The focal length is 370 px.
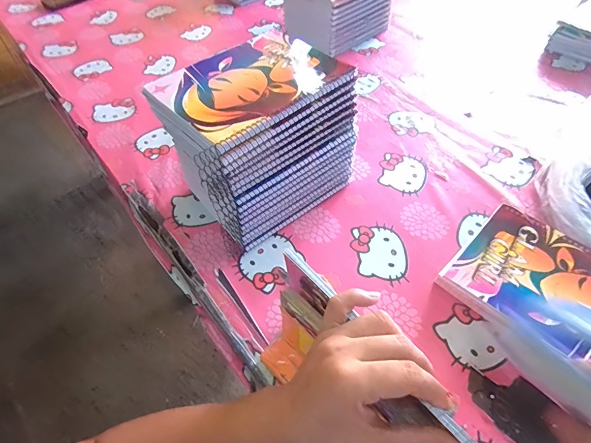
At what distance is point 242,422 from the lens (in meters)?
0.263

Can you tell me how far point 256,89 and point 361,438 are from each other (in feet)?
1.125

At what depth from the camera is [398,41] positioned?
85.9 cm

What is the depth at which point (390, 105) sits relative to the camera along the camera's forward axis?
68.8cm

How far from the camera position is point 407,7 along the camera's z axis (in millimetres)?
981

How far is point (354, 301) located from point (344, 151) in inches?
11.03

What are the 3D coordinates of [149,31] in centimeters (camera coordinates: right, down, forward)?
(-36.0, -46.5, 89.3)

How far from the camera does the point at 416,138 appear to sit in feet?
2.056

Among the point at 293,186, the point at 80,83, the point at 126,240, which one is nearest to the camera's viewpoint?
the point at 293,186

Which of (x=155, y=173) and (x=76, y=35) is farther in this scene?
(x=76, y=35)

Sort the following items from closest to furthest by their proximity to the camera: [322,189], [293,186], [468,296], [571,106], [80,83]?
[468,296]
[293,186]
[322,189]
[571,106]
[80,83]

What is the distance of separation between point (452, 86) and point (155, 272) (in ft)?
4.680

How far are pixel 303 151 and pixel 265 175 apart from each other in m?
0.059

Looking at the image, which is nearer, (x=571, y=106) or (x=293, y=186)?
(x=293, y=186)

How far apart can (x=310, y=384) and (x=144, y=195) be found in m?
0.420

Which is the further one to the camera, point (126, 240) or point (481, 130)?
point (126, 240)

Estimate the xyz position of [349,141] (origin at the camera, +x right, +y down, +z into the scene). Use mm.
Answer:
(72, -107, 493)

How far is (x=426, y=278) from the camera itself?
1.517 ft

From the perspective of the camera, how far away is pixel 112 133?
0.656 meters

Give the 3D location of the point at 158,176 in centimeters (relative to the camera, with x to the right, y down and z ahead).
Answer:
(-21.9, -7.2, 58.2)

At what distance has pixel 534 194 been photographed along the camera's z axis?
21.38 inches

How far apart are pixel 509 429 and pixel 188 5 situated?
1106 mm

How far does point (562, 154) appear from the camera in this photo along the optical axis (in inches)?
22.97
